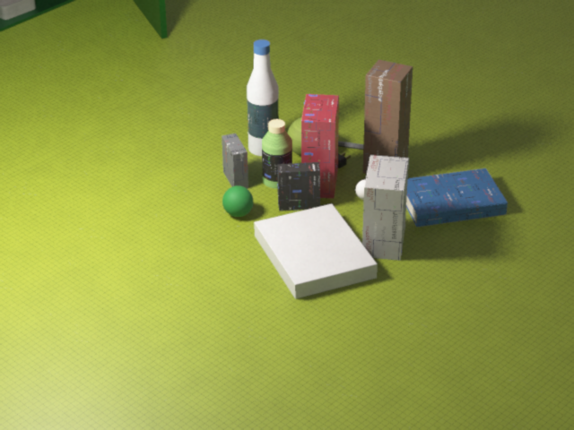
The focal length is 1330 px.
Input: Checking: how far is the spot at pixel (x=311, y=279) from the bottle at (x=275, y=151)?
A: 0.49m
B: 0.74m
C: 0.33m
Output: C
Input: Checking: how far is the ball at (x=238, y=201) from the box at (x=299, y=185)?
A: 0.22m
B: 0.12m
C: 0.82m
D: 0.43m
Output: B
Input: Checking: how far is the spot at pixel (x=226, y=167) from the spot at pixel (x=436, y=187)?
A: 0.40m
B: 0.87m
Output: A
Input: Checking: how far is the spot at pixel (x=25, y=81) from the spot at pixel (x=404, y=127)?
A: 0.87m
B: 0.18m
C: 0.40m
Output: A
